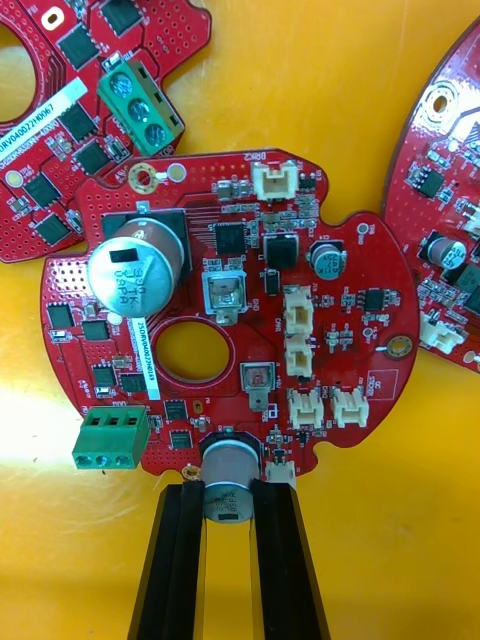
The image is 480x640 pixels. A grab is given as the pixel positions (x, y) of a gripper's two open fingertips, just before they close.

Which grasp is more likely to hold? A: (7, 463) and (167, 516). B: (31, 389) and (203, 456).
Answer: B

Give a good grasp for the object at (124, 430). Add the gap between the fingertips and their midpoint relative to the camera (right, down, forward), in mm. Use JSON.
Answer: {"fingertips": [[109, 379], [121, 470]], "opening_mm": 31, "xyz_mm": [-31, 32, 107]}

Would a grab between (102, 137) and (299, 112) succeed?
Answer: No

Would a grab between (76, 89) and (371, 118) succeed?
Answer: No

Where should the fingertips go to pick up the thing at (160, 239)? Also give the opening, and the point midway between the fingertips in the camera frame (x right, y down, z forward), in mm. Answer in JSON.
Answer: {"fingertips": [[70, 203], [212, 311]], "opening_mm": 38, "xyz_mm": [-19, -11, 87]}

